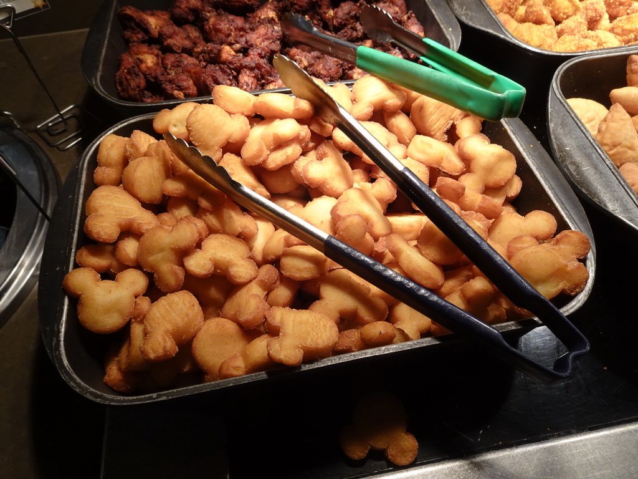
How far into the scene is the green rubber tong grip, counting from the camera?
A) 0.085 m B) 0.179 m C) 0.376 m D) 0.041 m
C
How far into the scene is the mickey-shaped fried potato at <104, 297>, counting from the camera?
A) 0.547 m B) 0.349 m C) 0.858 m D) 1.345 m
B
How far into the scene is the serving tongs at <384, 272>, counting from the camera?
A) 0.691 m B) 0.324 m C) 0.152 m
B
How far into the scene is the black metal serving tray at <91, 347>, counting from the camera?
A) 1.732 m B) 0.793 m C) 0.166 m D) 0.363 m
D
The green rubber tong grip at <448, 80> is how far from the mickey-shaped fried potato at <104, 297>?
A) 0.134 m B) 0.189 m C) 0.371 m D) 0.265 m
D
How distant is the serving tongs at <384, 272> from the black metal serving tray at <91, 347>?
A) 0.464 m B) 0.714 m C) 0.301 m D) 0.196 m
D
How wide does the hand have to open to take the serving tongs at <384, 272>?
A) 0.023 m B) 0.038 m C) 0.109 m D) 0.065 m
D
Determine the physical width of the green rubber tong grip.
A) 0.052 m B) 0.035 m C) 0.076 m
B
